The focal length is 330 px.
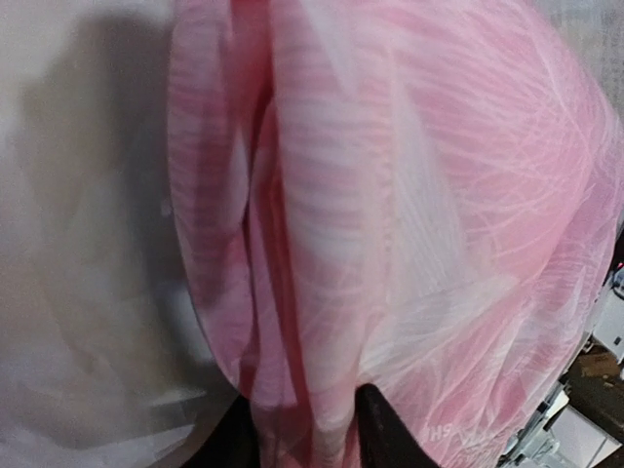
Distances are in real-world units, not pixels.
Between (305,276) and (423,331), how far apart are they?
55 millimetres

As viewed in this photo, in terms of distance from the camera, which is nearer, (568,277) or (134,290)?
(134,290)

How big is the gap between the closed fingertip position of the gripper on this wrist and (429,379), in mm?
43

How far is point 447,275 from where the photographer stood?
8.8 cm

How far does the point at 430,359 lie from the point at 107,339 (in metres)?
0.094

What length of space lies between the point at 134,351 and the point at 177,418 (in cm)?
3.1

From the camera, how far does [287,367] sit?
6.2cm

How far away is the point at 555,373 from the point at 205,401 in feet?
0.617

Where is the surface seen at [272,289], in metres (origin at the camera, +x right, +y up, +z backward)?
(-0.007, -0.011, -0.061)

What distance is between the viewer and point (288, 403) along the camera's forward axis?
2.55 inches

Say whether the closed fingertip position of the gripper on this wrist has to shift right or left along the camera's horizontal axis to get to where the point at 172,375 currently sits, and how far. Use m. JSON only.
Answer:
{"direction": "left", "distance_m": 0.037}

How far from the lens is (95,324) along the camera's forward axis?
2.48 inches

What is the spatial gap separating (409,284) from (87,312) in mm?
78

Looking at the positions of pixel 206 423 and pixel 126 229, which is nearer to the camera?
pixel 126 229

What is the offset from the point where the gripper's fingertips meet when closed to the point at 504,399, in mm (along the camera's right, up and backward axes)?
(107, -41, -52)

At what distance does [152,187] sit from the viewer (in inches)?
2.38

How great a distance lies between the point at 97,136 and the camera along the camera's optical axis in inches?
2.03

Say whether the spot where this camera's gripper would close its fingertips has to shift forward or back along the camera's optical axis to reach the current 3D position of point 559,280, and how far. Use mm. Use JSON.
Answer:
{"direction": "forward", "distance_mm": 41}

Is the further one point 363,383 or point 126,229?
point 363,383

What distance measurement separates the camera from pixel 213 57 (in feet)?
0.167

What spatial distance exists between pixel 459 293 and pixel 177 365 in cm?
8.4

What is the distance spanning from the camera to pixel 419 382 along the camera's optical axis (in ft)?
0.331

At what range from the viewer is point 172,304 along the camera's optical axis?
0.234 ft

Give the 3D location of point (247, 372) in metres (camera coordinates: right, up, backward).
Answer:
(-0.014, -0.032, -0.067)

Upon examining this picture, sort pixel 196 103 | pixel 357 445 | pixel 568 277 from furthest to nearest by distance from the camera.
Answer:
pixel 568 277 > pixel 357 445 > pixel 196 103

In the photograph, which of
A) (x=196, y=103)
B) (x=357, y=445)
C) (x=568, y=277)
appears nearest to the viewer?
(x=196, y=103)

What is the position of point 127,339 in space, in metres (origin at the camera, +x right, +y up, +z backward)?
(-0.044, -0.026, -0.068)
